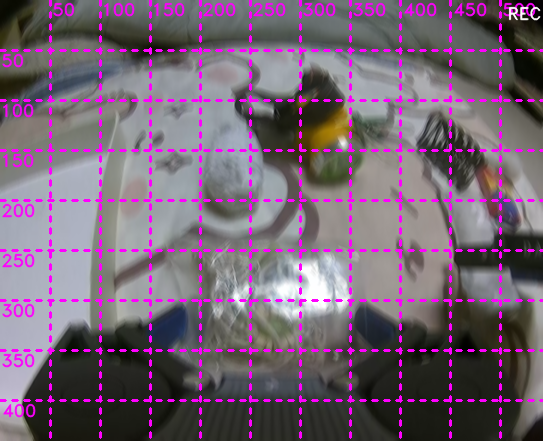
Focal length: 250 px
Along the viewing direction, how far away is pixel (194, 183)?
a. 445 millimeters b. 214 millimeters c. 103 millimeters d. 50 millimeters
b.
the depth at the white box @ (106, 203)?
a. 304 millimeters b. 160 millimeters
b.
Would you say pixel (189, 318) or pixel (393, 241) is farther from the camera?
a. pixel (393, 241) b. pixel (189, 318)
a.
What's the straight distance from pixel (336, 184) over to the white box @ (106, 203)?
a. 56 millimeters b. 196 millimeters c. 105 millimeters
b.
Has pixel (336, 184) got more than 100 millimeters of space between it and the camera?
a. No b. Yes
b.
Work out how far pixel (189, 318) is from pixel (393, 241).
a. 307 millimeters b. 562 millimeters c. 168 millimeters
c.
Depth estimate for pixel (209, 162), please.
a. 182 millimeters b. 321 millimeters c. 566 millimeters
a.
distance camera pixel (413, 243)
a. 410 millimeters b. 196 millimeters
b.
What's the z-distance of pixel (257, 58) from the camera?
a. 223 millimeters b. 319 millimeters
b.
